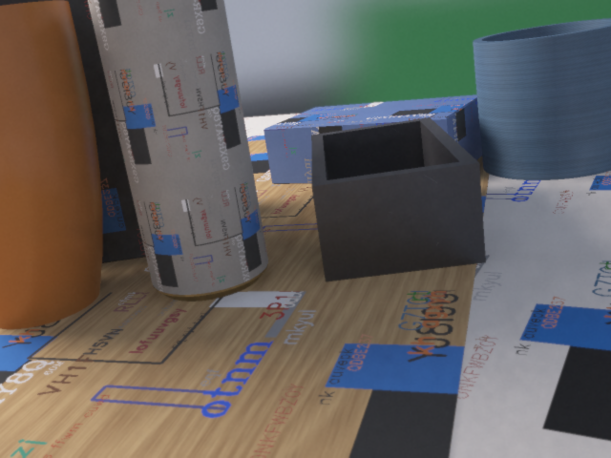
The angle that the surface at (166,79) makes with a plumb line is 0 degrees.
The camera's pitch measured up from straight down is 72 degrees.
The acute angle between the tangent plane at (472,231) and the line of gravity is 0 degrees.
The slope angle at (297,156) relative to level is 90 degrees.
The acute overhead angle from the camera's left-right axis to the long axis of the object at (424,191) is 90 degrees.
